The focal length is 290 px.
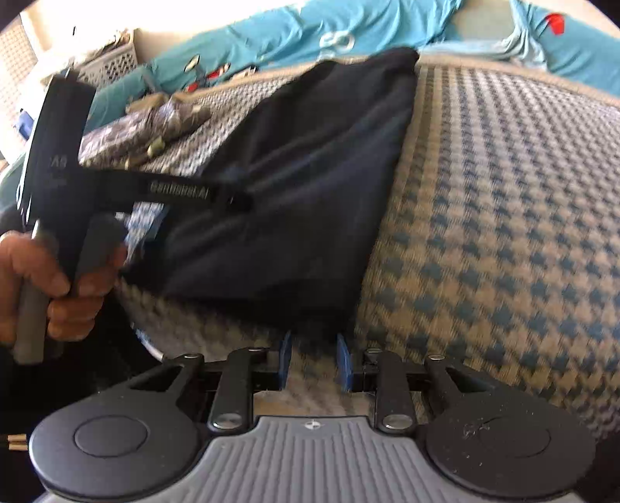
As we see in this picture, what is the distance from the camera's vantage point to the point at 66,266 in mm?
135

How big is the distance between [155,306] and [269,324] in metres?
0.129

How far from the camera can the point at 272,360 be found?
0.096 meters

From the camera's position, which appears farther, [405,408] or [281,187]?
[281,187]

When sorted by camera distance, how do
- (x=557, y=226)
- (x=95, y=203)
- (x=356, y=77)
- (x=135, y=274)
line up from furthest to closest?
(x=356, y=77)
(x=135, y=274)
(x=557, y=226)
(x=95, y=203)

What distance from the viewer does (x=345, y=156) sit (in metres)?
0.250

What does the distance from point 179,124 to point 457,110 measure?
0.436 metres

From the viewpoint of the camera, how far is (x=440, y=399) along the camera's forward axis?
66 millimetres

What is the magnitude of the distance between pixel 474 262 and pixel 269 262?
0.133 metres

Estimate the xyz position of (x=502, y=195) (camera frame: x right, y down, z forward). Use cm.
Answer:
(15.2, -5.8, 18.8)

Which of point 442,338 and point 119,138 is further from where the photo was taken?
point 119,138

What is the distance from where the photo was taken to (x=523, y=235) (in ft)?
0.526

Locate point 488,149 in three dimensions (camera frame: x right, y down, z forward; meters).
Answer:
(0.176, -0.118, 0.231)

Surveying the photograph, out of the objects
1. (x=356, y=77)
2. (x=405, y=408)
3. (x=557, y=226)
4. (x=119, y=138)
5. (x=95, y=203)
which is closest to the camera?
(x=405, y=408)

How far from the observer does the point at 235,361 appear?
0.281ft

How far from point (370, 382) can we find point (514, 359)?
0.352ft

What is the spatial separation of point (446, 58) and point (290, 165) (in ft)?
1.354

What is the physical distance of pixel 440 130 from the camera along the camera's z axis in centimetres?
26.9

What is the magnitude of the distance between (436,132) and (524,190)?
0.413ft

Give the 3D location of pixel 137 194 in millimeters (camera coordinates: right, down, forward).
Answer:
(-99, -42, 139)

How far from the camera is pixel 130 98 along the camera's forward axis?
1.943 ft

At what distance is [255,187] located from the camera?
0.251m

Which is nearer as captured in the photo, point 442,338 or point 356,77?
point 442,338
